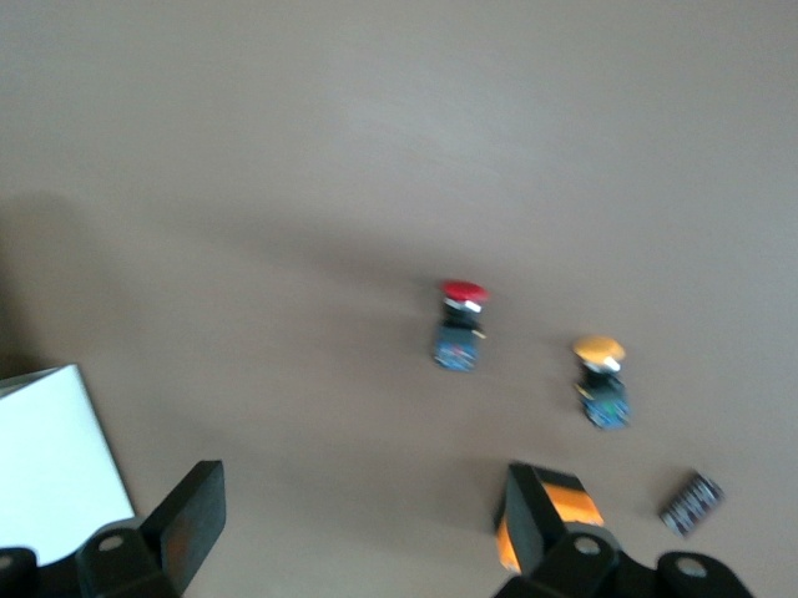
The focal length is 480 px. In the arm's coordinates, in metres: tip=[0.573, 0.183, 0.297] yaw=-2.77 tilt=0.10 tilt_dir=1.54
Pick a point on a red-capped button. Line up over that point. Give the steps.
Red-capped button: at (464, 292)
Going straight down, the gripper lands at: (399, 299)
Error right in the image ≈ 0.058 m
Error up in the image ≈ 0.012 m
Image right, in the arm's axes = (cos(yaw), sin(yaw)) = (cos(-2.77), sin(-2.77)) = (-0.932, -0.363)
Image up, in the arm's axes = (-sin(yaw), cos(yaw)) = (0.363, -0.932)
Move = error right · image right + error up · image up = 0.058 · (-0.932, -0.363) + 0.012 · (0.363, -0.932) = (-0.050, -0.032) m
Target = tip + move = (0.573, 0.183) + (-0.050, -0.032) = (0.523, 0.151) m
Distance to move = √((-0.050)² + (-0.032)²) = 0.059 m
Lined up before moving (within 0.02 m)? 0.059 ≥ 0.02, so no
